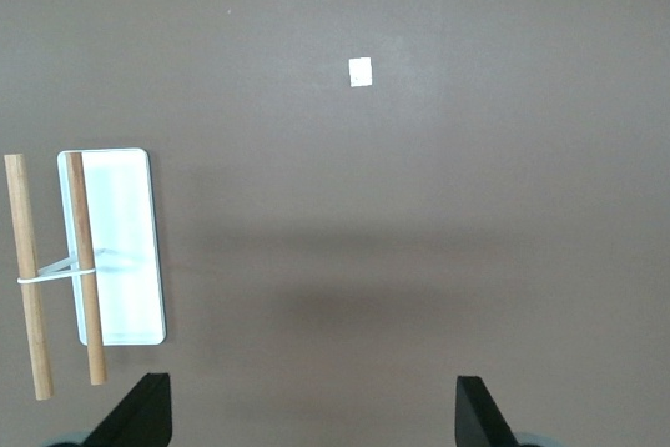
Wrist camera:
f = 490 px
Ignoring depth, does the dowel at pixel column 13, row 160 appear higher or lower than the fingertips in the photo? Higher.
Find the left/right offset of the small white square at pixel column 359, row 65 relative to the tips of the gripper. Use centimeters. Right 2.6 centimeters.
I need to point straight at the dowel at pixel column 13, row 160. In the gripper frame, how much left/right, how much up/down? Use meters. Left 0.294 meters, up 0.076 meters.
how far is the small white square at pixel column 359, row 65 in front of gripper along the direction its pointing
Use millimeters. 397 millimeters.
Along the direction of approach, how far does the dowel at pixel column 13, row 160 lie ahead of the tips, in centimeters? 28.1 centimeters.
